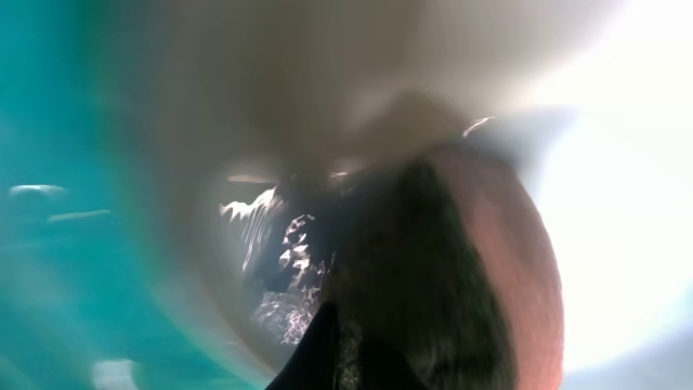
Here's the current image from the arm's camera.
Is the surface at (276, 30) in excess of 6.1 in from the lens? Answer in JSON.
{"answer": false}
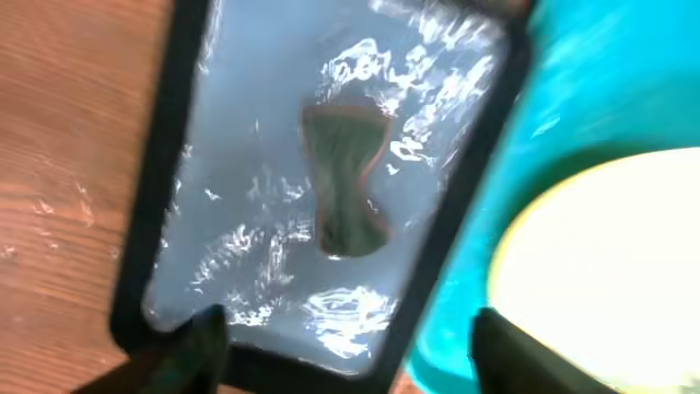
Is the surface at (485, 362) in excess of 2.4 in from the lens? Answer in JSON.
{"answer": true}
